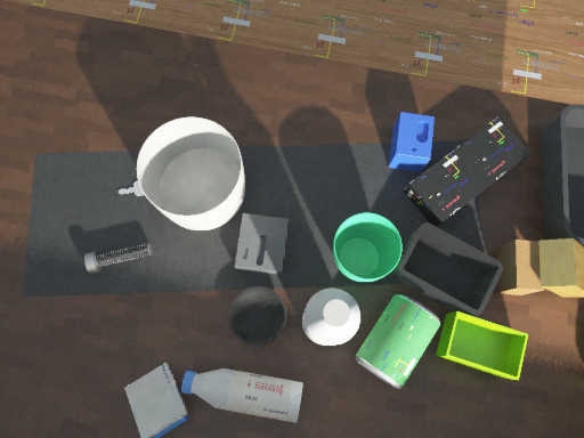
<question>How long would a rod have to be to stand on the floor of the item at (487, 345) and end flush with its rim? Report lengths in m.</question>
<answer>0.048</answer>
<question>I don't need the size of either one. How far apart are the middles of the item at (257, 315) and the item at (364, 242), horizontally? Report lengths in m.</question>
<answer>0.174</answer>
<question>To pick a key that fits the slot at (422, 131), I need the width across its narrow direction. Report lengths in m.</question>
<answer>0.017</answer>
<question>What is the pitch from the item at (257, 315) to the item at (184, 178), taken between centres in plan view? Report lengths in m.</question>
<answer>0.218</answer>
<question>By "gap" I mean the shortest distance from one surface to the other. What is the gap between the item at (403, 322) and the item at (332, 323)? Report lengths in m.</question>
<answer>0.025</answer>
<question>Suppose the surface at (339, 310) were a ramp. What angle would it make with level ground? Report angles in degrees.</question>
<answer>0</answer>
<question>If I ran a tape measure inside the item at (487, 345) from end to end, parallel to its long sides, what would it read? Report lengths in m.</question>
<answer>0.095</answer>
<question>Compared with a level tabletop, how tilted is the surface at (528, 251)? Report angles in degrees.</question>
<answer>0</answer>
